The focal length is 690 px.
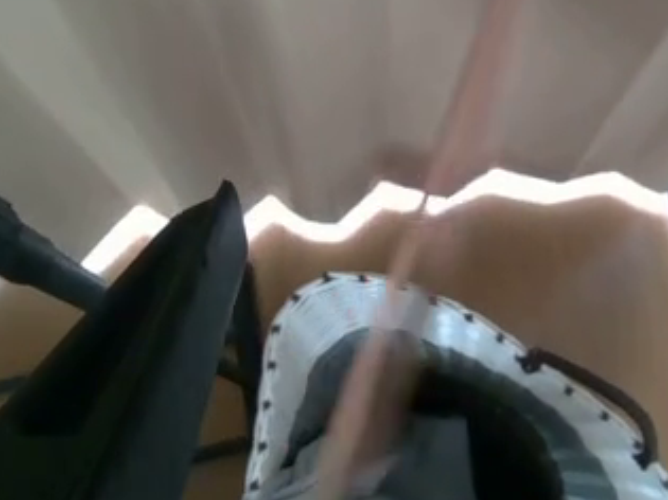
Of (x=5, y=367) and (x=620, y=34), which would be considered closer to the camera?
(x=620, y=34)

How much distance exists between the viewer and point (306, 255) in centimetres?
107.7

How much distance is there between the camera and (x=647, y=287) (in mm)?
1077

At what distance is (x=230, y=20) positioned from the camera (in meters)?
0.628

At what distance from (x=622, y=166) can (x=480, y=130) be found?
313mm

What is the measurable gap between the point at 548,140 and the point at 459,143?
140 millimetres

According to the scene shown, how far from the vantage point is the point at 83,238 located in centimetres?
105.2

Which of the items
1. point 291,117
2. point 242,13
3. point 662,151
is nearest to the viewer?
point 242,13

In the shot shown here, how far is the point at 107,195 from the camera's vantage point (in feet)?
3.131

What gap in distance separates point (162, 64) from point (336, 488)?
1.389 feet

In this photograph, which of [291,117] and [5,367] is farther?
[5,367]

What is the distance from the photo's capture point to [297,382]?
0.647m

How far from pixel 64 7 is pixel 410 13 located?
0.961 ft

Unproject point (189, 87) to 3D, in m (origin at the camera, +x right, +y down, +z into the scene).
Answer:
(-0.140, -0.163, 0.722)

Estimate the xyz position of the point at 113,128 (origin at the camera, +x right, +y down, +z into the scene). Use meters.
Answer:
(-0.229, -0.130, 0.780)

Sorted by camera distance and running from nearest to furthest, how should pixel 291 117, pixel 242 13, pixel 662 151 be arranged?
pixel 242 13 → pixel 291 117 → pixel 662 151

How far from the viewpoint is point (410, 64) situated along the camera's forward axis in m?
0.734

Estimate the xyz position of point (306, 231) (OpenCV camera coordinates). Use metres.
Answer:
(-0.037, -0.028, 1.086)

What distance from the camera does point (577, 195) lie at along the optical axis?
1.113 metres

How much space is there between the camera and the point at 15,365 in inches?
41.31

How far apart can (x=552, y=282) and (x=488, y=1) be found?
1.852ft

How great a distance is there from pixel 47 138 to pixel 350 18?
361 millimetres

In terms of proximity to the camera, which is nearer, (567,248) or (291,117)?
(291,117)
